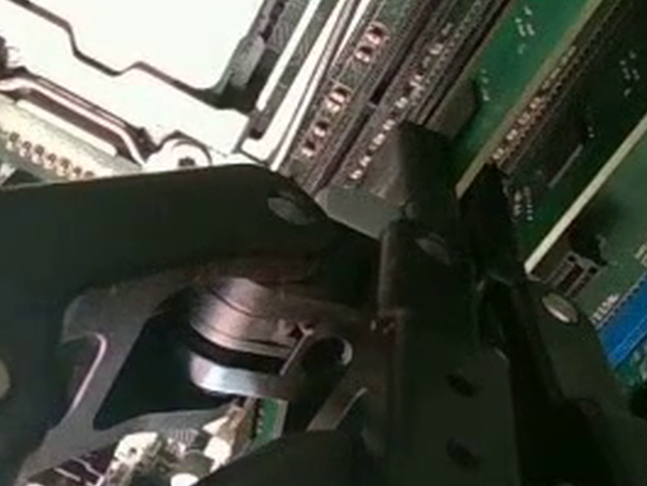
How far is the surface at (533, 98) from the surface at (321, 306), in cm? 7.5cm
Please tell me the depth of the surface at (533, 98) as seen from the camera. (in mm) 171mm
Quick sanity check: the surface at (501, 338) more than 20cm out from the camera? no
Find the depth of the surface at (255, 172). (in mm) 123mm
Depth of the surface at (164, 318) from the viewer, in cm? 11.3cm
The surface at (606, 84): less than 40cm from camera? yes
